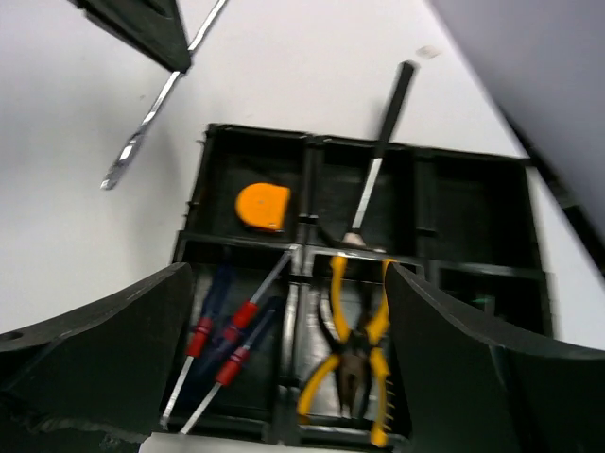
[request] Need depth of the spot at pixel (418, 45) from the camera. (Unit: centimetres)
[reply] 58.9 cm
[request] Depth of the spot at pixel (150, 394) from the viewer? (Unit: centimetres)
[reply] 11.3 cm
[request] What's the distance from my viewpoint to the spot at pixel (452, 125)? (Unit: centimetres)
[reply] 52.7 cm
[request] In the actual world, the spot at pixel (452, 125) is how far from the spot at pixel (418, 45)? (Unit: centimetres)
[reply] 16.1 cm
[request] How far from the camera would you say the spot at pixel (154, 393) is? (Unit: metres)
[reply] 0.117 m
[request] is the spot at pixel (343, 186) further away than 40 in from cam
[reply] No
